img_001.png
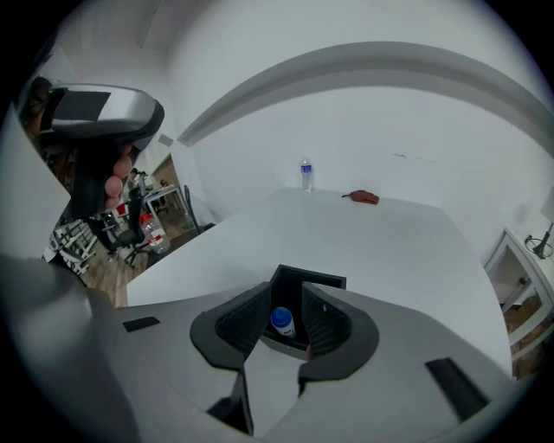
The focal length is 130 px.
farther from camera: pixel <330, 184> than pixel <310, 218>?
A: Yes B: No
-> A
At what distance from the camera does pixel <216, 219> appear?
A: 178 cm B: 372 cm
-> A
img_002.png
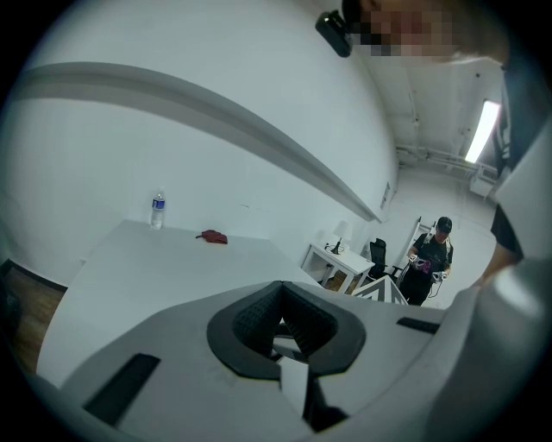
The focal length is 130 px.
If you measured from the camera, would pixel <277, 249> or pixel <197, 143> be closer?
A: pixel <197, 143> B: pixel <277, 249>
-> A
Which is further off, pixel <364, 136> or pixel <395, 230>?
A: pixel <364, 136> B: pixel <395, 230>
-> B
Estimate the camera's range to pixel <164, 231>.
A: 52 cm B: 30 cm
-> A
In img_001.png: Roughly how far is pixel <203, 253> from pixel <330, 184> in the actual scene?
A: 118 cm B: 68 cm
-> B
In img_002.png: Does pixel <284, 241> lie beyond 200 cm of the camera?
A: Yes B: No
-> B
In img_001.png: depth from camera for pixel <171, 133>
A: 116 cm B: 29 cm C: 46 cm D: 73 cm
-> A
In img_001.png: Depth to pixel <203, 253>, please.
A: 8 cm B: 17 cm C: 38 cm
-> C
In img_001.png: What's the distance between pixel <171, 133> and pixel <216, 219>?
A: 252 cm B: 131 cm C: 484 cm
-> B
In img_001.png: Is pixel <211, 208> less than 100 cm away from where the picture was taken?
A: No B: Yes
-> A
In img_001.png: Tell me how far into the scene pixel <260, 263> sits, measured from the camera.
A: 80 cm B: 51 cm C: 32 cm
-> C
